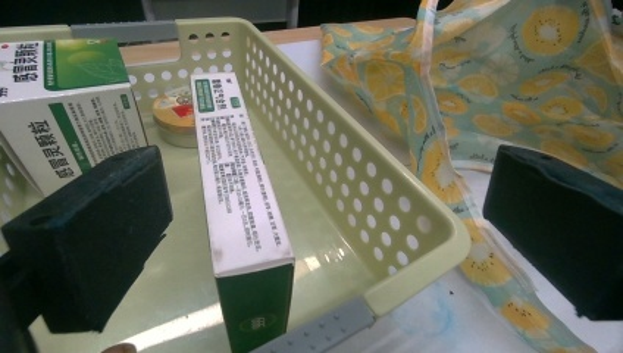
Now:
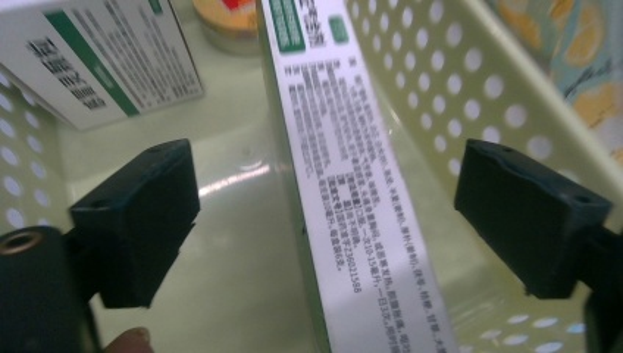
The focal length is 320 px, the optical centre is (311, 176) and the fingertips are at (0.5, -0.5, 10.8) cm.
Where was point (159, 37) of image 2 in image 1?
[125, 125]
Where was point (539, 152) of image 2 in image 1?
[357, 156]
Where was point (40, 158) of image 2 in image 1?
[8, 209]
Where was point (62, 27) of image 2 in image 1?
[58, 113]
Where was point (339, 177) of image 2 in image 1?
[226, 163]
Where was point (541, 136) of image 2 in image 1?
[355, 148]
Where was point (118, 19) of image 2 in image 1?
[98, 111]
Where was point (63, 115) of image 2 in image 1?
[35, 181]
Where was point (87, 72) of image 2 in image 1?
[66, 147]
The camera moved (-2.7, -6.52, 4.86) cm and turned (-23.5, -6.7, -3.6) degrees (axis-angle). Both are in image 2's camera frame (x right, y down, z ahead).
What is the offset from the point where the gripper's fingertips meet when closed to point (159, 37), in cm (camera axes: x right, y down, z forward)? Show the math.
Match in image 1: (125, 125)
Lens distortion: small
With the camera's turn undone = (125, 125) rotated by (23.5, 6.7, 3.6) degrees = (154, -32)
Shift in y = -32 - 37 = -69 px
Pixels from centre = -32 - 176 = -208 px
Depth = (focal length * move down - pixels from centre * move ahead) / shift = (320 * (-6.52) - (-208) * 4.86) / (-69) = (-2086.4 - (-1010.88)) / (-69) = -1075.52 / (-69) = 15.6 cm
Right of the camera ~ -7.6 cm
Down from the camera ~ -6.9 cm
Offset = (right, down, depth) - fingertips = (-7.6, -6.9, 15.6) - (0.5, -0.5, 10.8) = (-8.1, -6.4, 4.8) cm
Between the fingers? no
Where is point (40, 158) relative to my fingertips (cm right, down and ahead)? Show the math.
Match in image 1: (8, 209)
Lens distortion: small
With the camera's turn undone = (8, 209) rotated by (23.5, 6.7, 3.6) degrees = (61, 60)
Shift in y = 60 - 158 = -98 px
Pixels from centre = 60 - 176 = -116 px
Depth = (focal length * move down - pixels from centre * move ahead) / shift = (320 * (-6.52) - (-116) * 4.86) / (-98) = (-2086.4 - (-563.76)) / (-98) = -1522.64 / (-98) = 15.5 cm
Right of the camera ~ -13.3 cm
Down from the camera ~ -0.9 cm
Offset = (right, down, depth) - fingertips = (-13.3, -0.9, 15.5) - (0.5, -0.5, 10.8) = (-13.8, -0.4, 4.7) cm
Between the fingers? no
